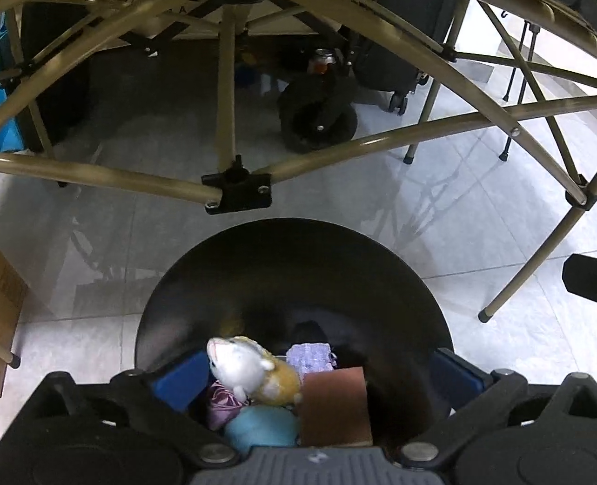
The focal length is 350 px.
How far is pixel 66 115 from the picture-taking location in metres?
0.671

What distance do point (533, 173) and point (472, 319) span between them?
64.4 cm

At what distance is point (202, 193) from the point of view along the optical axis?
0.766ft

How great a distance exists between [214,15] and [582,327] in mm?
993

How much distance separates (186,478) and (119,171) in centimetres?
20.5

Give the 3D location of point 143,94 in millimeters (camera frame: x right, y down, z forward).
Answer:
(-478, -459, 924)

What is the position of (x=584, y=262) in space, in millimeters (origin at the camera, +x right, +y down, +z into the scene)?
(134, 7, 122)

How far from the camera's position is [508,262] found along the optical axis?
2.127 feet

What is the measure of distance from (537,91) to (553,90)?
1873mm

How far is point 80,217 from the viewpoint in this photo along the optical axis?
61.6cm

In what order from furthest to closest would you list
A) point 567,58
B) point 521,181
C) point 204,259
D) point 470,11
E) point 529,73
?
point 567,58 > point 470,11 > point 521,181 > point 529,73 > point 204,259

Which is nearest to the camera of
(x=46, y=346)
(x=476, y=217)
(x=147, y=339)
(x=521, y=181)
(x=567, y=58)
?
(x=147, y=339)

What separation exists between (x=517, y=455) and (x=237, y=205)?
22.7cm

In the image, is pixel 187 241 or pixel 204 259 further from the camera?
pixel 187 241

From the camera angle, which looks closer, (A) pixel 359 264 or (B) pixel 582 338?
(A) pixel 359 264

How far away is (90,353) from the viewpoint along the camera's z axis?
1.488ft

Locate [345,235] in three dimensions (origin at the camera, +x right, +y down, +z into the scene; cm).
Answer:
(3.8, -0.6, 28.0)

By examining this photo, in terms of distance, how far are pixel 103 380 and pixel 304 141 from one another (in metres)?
0.606

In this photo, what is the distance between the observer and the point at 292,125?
719 mm

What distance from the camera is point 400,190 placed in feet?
2.437

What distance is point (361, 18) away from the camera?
0.489 ft

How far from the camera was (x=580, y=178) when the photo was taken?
0.328 m

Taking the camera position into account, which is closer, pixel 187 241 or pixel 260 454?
pixel 260 454
